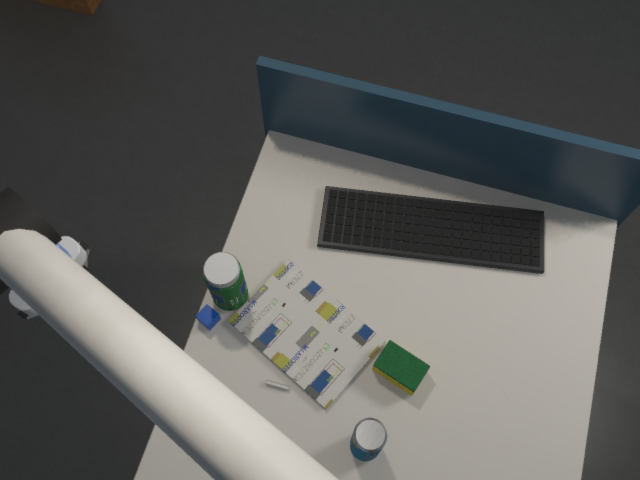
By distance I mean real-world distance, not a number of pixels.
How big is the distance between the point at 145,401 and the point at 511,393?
32.93 inches

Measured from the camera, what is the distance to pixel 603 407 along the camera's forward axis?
211.3 centimetres

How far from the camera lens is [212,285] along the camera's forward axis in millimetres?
1168

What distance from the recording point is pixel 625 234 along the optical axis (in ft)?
7.70

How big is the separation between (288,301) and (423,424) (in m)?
0.33

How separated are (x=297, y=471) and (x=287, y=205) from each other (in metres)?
0.91

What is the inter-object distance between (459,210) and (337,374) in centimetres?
40.3

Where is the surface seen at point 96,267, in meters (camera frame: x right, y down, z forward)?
(-0.746, 0.092, 2.294)

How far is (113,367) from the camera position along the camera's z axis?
0.57 metres

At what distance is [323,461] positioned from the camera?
1.18 metres

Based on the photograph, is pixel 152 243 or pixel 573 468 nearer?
pixel 573 468

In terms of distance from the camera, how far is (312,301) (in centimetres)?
128.0

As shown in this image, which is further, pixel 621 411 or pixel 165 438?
pixel 621 411

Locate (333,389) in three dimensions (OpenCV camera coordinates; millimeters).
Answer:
(24, 264, 1215)

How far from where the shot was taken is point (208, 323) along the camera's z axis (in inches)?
48.86

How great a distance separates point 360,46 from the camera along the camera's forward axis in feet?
8.74

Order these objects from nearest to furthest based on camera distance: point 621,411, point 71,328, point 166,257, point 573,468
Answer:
point 71,328 → point 573,468 → point 621,411 → point 166,257
